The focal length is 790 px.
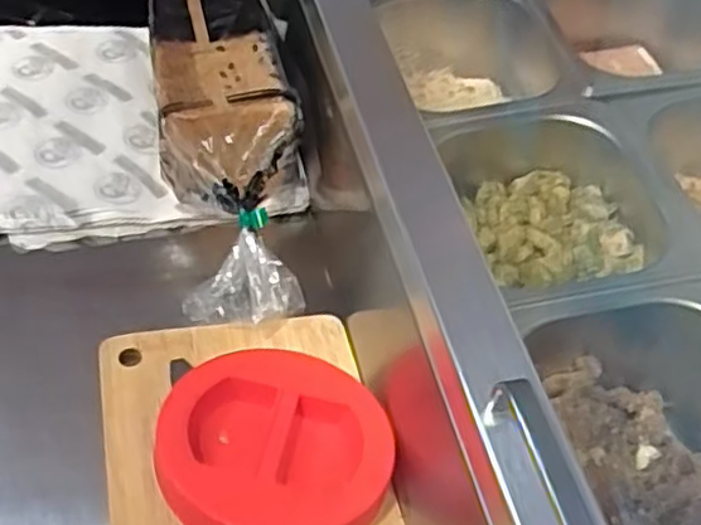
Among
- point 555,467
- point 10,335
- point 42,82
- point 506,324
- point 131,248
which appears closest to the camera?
point 555,467

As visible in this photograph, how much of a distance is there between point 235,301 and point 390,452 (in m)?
0.188

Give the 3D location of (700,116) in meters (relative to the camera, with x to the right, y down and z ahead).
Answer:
(0.266, -0.110, 0.663)

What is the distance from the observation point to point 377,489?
20.24 inches

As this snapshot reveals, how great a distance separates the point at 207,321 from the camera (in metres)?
0.641

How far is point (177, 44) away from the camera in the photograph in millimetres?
718

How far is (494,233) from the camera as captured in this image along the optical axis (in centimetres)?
60.5

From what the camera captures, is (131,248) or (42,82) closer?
(131,248)

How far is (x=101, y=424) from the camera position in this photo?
0.573 m

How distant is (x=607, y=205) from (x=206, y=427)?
0.332m

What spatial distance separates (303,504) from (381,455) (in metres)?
0.069

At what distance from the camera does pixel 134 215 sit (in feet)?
2.321

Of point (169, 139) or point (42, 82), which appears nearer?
point (169, 139)

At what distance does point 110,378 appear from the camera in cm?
59.3

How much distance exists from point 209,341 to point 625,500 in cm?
32.5

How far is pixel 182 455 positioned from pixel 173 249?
0.821 ft

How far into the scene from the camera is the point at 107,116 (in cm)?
78.3

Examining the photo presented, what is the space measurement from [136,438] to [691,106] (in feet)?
1.614

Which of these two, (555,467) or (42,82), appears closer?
(555,467)

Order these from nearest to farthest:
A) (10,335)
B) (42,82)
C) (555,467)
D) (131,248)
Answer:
(555,467)
(10,335)
(131,248)
(42,82)

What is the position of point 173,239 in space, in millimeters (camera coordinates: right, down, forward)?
(-166, -20, 719)

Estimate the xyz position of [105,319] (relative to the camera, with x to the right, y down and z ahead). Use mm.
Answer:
(-208, 48, 643)

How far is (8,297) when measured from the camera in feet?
2.129
